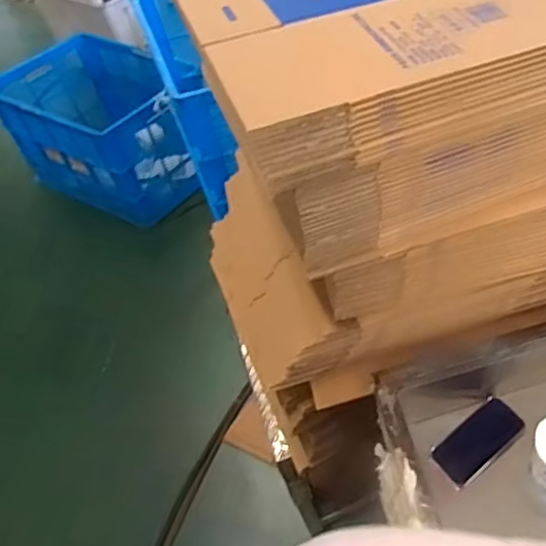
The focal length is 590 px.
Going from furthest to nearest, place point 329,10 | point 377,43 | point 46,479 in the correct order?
point 46,479
point 329,10
point 377,43

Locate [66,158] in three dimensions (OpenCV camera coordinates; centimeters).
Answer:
(-81.2, -48.5, 266.1)

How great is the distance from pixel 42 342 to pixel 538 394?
65.26 inches

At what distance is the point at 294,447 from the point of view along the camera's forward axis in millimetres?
1278

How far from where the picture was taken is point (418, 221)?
0.768 meters

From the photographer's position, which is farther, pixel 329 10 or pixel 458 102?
pixel 329 10

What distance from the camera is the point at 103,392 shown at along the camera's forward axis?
221.4cm

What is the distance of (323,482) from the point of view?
1.705 metres

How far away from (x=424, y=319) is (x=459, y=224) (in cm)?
20.0

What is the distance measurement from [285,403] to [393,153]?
564mm

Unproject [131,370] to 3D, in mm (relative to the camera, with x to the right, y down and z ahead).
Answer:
(-460, 329, 2241)

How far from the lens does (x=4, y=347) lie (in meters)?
2.115

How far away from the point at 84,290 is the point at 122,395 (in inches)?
15.12

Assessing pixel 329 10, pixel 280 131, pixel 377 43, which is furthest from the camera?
pixel 329 10

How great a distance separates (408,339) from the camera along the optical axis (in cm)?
98.6

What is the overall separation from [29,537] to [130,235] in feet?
3.208

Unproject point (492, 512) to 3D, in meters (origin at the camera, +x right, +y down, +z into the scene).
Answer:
(0.352, 0.381, 0.907)

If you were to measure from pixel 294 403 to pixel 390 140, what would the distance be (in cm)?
58.7

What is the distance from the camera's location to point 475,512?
0.910m

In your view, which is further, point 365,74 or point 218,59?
point 218,59

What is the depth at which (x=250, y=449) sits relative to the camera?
1.881 m

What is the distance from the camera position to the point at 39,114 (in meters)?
2.574

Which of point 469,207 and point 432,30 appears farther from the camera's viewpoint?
point 469,207
